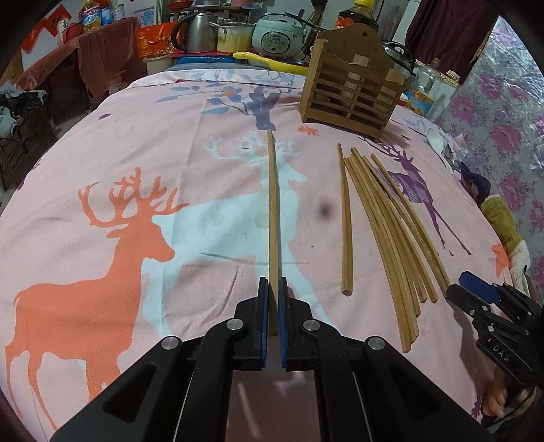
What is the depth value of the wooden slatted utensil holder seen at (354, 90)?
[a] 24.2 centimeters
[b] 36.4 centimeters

[a] 24.2 centimeters

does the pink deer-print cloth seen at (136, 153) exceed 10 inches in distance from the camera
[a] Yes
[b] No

[b] No

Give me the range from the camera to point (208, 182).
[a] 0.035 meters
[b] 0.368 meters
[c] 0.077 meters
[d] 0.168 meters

[d] 0.168 meters

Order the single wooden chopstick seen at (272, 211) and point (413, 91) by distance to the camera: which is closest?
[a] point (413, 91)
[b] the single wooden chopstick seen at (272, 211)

[b] the single wooden chopstick seen at (272, 211)

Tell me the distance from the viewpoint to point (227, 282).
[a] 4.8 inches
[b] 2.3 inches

[a] 4.8 inches

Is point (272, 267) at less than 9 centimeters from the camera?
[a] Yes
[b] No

[b] No

